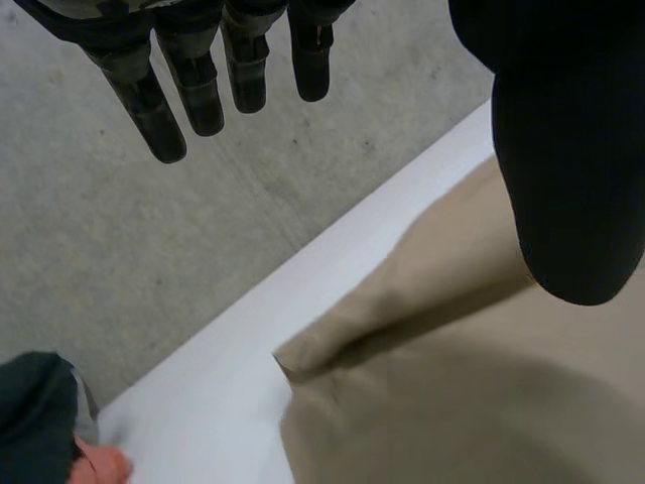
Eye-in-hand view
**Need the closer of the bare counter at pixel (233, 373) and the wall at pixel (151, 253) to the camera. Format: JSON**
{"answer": "bare counter"}

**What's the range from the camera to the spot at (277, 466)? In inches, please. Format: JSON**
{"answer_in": 10.1}

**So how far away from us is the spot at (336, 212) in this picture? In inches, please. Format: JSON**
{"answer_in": 27.6}

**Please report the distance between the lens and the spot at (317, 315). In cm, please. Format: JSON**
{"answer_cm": 41.1}

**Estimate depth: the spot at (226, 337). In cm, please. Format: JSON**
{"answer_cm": 52.2}

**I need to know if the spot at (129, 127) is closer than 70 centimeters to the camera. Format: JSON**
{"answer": true}

